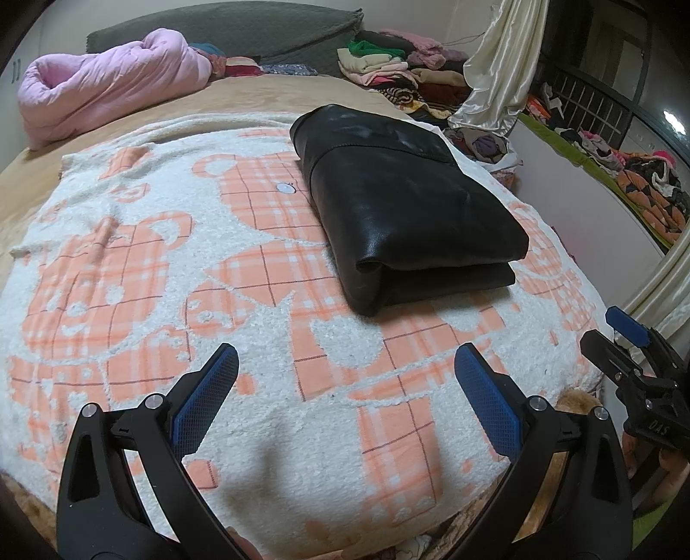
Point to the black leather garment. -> (406, 203)
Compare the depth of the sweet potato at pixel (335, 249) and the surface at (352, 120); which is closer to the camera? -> No sweet potato in view
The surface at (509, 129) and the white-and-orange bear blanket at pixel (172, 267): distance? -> 83.7 in
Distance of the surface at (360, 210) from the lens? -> 8.0 in
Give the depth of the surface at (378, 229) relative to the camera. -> 7.6 in
